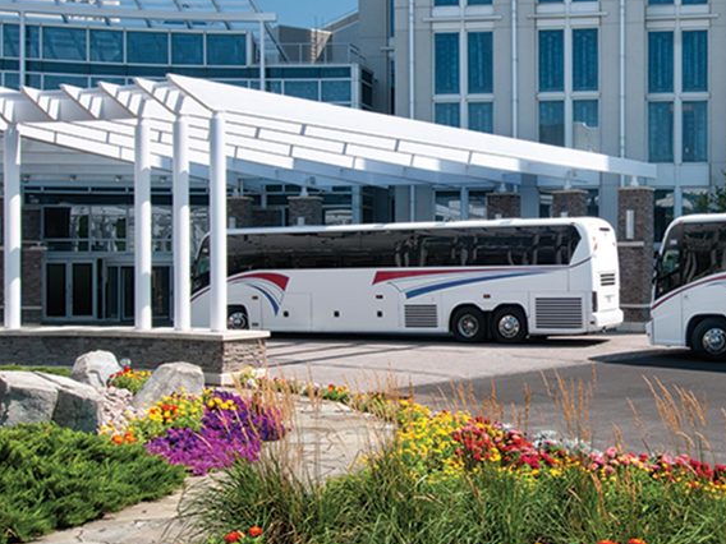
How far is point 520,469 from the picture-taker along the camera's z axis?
247 inches

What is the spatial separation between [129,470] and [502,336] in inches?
747

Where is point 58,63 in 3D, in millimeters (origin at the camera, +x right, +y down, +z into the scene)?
(-10063, -7026, 40621)

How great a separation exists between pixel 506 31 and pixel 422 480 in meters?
32.3

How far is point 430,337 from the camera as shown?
28.9 metres

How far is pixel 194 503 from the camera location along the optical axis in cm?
622

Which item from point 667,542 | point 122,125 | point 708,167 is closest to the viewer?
point 667,542

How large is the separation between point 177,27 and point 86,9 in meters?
2.97

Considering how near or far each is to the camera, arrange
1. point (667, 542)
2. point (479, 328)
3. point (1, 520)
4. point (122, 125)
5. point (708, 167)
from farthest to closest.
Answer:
point (708, 167) > point (479, 328) > point (122, 125) > point (1, 520) > point (667, 542)

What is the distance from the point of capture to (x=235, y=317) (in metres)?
31.0

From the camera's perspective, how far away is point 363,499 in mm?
5650

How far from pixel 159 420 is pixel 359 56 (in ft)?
111

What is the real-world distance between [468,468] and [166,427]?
401cm

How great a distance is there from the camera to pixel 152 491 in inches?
303

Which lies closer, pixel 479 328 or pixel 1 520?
pixel 1 520

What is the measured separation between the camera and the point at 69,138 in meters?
22.8

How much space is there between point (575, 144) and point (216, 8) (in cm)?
1446

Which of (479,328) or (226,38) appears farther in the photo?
(226,38)

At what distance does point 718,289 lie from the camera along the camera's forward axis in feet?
66.5

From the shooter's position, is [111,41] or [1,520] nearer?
[1,520]

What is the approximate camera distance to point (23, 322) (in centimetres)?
3436

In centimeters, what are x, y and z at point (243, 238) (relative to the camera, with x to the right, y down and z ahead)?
(-303, -88, 3059)

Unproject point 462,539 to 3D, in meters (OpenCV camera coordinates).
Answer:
(0.45, 1.21, 5.16)
